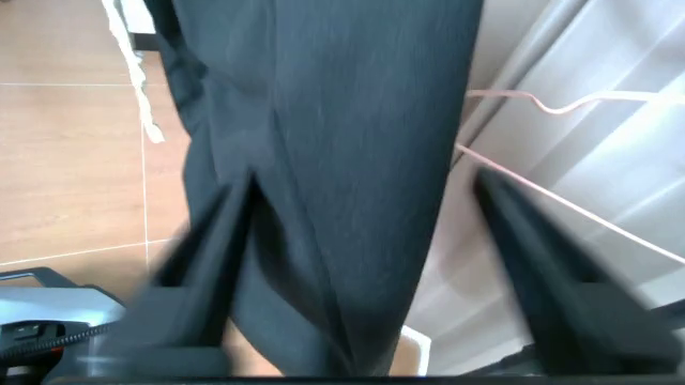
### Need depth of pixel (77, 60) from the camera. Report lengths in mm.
1476 mm.

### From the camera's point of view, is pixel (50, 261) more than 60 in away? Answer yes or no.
No.

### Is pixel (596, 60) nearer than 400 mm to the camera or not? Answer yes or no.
No.

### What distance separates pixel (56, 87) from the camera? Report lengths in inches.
54.0 in.

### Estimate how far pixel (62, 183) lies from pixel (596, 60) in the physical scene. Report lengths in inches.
59.0 in.

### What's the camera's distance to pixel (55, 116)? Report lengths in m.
1.294 m.

